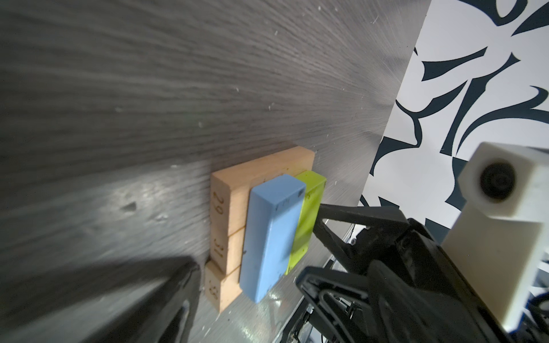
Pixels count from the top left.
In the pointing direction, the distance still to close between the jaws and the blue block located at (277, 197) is 1.2 centimeters.
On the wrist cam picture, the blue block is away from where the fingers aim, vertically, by 3.5 centimeters up.
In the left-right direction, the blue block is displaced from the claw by 0.1 centimeters left.
